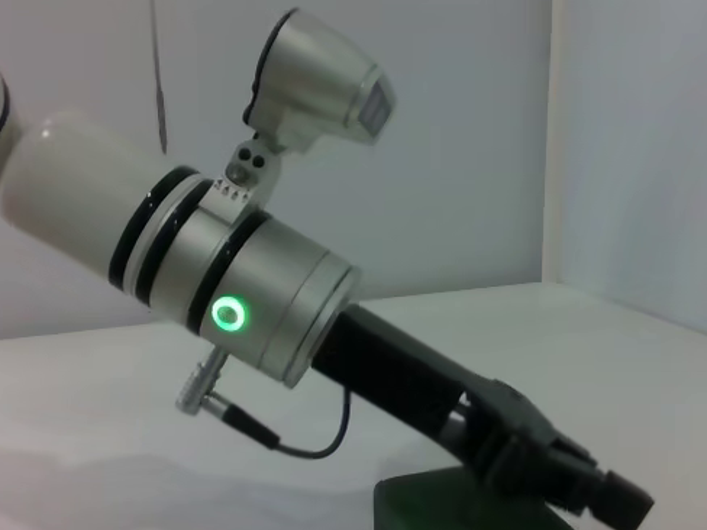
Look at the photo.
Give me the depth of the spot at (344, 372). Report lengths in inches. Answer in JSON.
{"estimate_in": 13.5}
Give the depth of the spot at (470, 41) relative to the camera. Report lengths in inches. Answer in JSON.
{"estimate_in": 33.4}
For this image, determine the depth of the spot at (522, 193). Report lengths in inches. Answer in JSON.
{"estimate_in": 35.9}
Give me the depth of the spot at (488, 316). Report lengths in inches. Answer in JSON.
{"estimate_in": 31.8}
